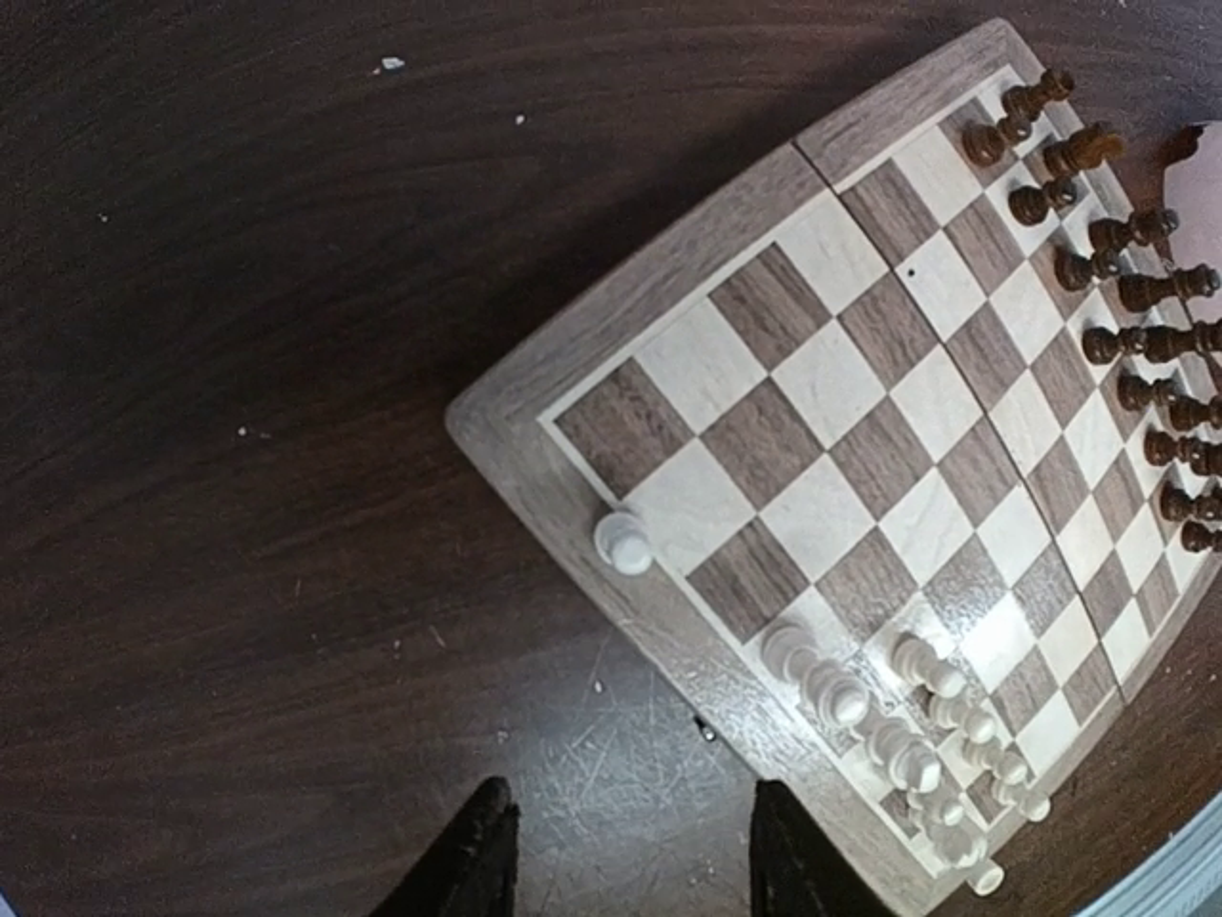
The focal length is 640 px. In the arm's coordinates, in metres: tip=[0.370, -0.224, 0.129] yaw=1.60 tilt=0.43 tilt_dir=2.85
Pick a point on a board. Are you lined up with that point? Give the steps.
Board: at (863, 440)
Where the gripper would land: (584, 625)
Offset right in the image ≈ 0.088 m
Offset up in the image ≈ 0.062 m
Image right, in the arm's axes = (cos(yaw), sin(yaw)) = (cos(1.60), sin(1.60)) = (-0.029, 1.000)
Image up, in the arm's axes = (-sin(yaw), cos(yaw)) = (-1.000, -0.029)
Move = offset right × image right + offset up × image up = 0.088 × (-0.029, 1.000) + 0.062 × (-1.000, -0.029) = (-0.065, 0.086) m
Goal = tip + move = (0.370, -0.224) + (-0.065, 0.086) = (0.305, -0.138) m
Distance to move = √((-0.065)² + 0.086²) = 0.108 m
Lined up (within 0.02 m)? 0.108 ≥ 0.02, so no
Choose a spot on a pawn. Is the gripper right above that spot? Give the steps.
Pawn: at (1079, 272)
Where the gripper would land: (584, 625)
Offset right in the image ≈ 0.183 m
Offset up in the image ≈ 0.130 m
Image right, in the arm's axes = (cos(yaw), sin(yaw)) = (cos(1.60), sin(1.60)) = (-0.029, 1.000)
Image up, in the arm's axes = (-sin(yaw), cos(yaw)) = (-1.000, -0.029)
Move = offset right × image right + offset up × image up = 0.183 × (-0.029, 1.000) + 0.130 × (-1.000, -0.029) = (-0.135, 0.179) m
Goal = tip + move = (0.370, -0.224) + (-0.135, 0.179) = (0.235, -0.045) m
Distance to move = √((-0.135)² + 0.179²) = 0.224 m
Lined up (within 0.02 m)? 0.224 ≥ 0.02, so no
